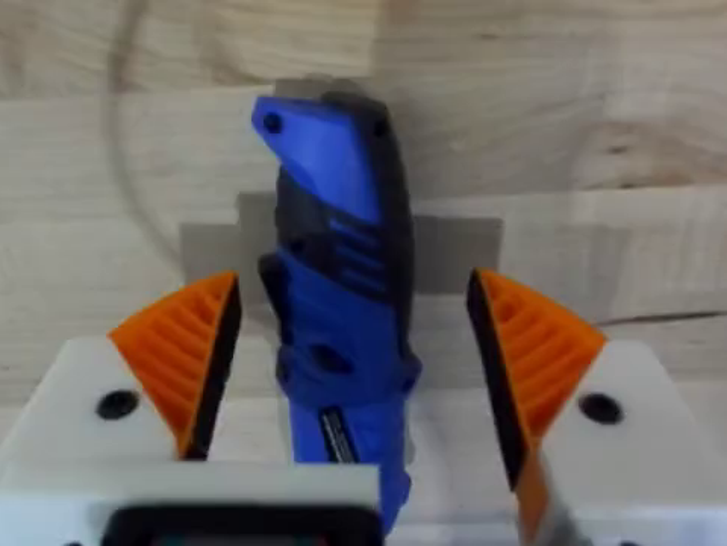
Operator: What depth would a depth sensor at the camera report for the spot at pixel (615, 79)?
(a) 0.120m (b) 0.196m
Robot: b
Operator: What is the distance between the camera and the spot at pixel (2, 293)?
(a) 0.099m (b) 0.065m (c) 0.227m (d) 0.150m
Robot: c
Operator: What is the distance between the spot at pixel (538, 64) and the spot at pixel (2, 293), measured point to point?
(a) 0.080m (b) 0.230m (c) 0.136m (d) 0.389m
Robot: b
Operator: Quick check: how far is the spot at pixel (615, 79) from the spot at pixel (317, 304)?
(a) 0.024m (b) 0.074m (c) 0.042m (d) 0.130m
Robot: d
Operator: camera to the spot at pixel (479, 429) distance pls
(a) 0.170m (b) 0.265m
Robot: b
